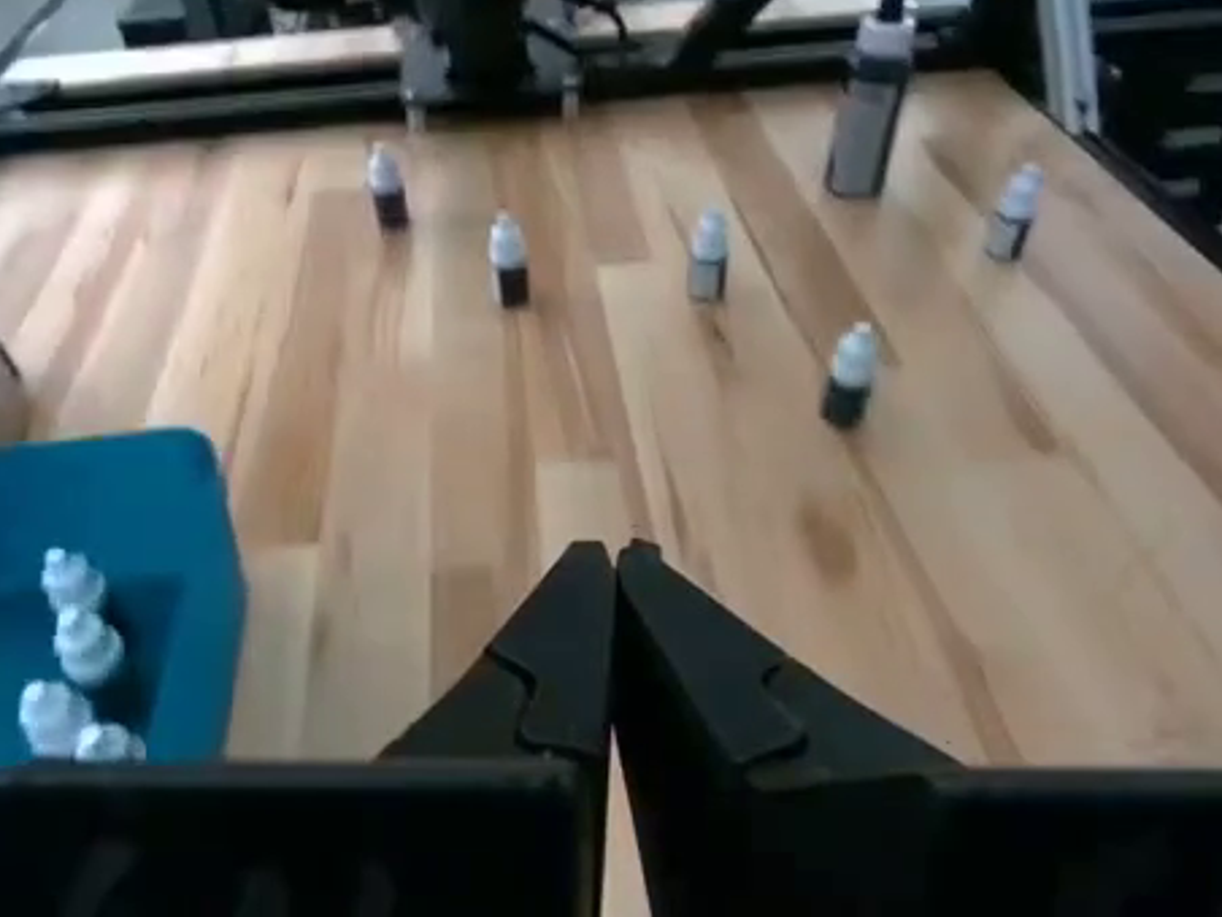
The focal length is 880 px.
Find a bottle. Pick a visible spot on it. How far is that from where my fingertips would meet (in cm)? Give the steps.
Where the fingertips would meet: pixel (623, 593), depth: about 11.0 cm
Bottle: pixel (855, 347), depth: about 39.6 cm
Forward = object depth - fingertip depth = 39.6 - 11.0 = 28.6 cm
Right of the fingertips: about 13.2 cm
Down from the fingertips: about -6.1 cm
Distance = sqrt(forward^2 + right^2 + down^2) = sqrt(28.6^2 + 13.2^2 + (-6.1)^2) = 32.1 cm
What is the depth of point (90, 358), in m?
0.50
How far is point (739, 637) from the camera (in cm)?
7.8
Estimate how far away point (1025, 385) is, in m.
0.42
